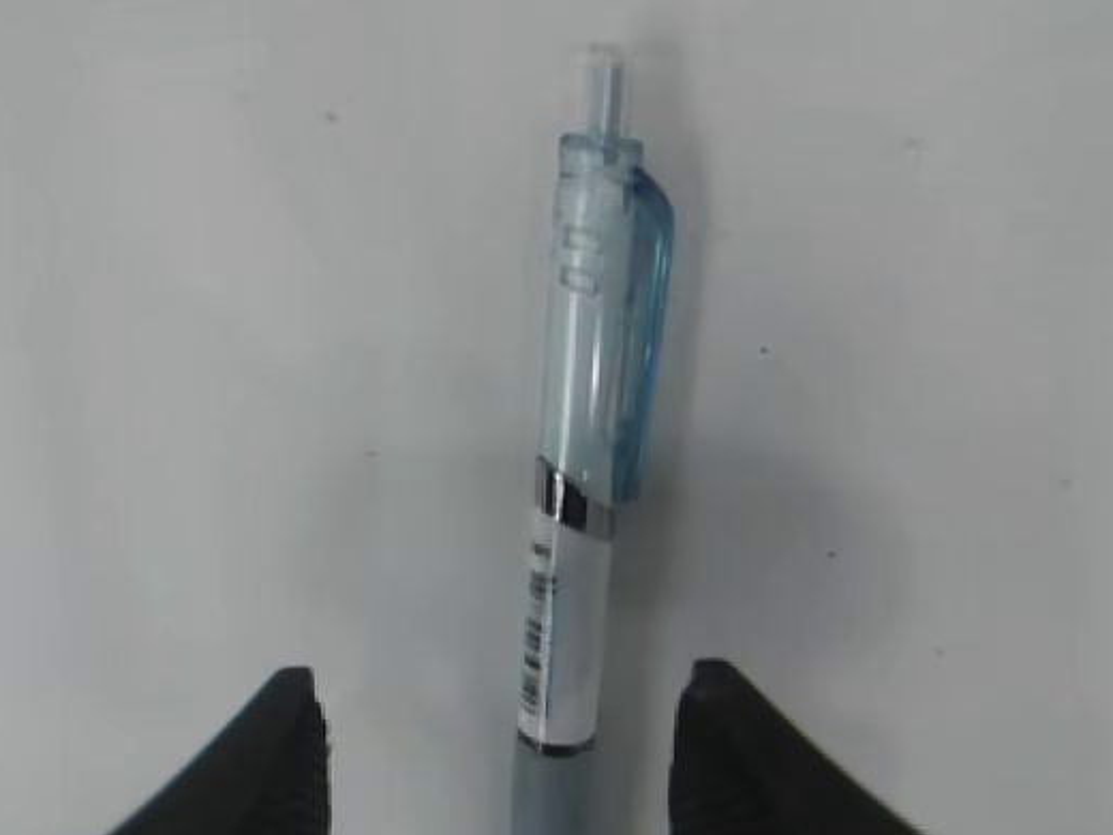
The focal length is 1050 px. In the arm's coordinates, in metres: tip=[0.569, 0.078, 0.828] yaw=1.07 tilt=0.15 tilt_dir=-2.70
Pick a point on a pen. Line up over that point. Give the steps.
Pen: pixel (613, 215)
Where the gripper would land: (514, 585)
Error right in the image ≈ 0.012 m
Error up in the image ≈ 0.051 m
Image right, in the arm's axes = (cos(yaw), sin(yaw)) = (cos(1.07), sin(1.07)) = (0.480, 0.877)
Image up, in the arm's axes = (-sin(yaw), cos(yaw)) = (-0.877, 0.480)
Move = error right × image right + error up × image up = 0.012 × (0.480, 0.877) + 0.051 × (-0.877, 0.480) = (-0.039, 0.035) m
Goal = tip + move = (0.569, 0.078) + (-0.039, 0.035) = (0.530, 0.113) m
Length of the move = √((-0.039)² + 0.035²) = 0.052 m
Lined up to begin with (within 0.02 m)? 0.052 ≥ 0.02, so no
